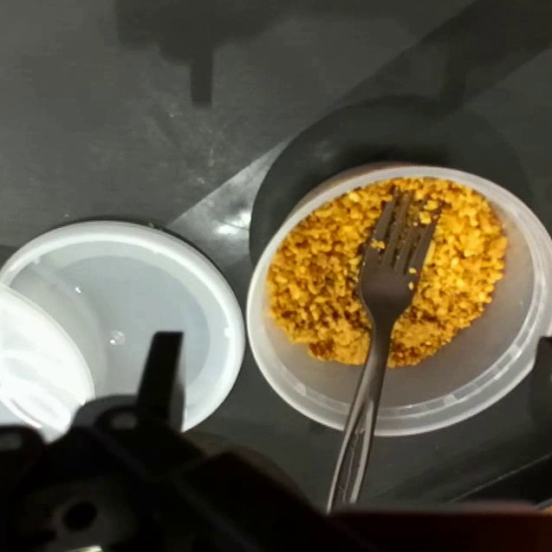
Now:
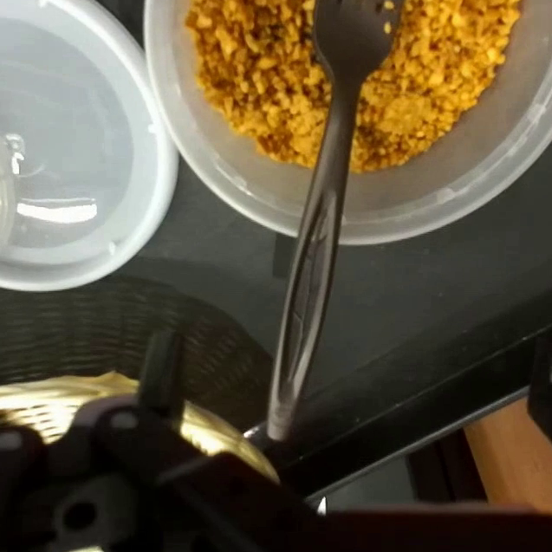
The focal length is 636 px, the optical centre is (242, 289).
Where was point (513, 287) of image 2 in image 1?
[492, 442]
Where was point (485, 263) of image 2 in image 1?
[472, 425]
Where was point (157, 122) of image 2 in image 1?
[232, 328]
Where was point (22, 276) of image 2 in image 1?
hidden
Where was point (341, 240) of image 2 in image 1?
[376, 432]
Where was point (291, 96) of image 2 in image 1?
[337, 319]
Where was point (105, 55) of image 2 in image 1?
[197, 283]
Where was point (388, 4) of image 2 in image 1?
[412, 270]
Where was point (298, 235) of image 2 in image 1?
[344, 428]
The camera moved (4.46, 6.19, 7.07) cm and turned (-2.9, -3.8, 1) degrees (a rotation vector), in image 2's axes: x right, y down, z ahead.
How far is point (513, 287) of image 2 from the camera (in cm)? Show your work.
In image 1: (492, 442)
Lens distortion: small
Corrected for the turn = (492, 442) rotated by (2.9, 3.8, -1) degrees = (541, 407)
Parallax in y = 407 − 287 = 120 px
Pixels from centre = 407 − 289 = 118 px
Depth = (focal length × move down − pixels from centre × move ahead) / parallax = (636 × 6.19 − 118 × 7.07) / 120 = (3936.84 − 834.26) / 120 = 3102.58 / 120 = 25.9 cm
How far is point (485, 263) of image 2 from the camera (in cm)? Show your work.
In image 1: (472, 425)
Lens distortion: small
Corrected for the turn = (472, 425) rotated by (2.9, 3.8, -1) degrees = (521, 390)
Parallax in y = 390 − 263 = 127 px
Pixels from centre = 390 − 289 = 101 px
Depth = (focal length × move down − pixels from centre × move ahead) / parallax = (636 × 6.19 − 101 × 7.07) / 127 = (3936.84 − 714.07) / 127 = 3222.77 / 127 = 25.4 cm
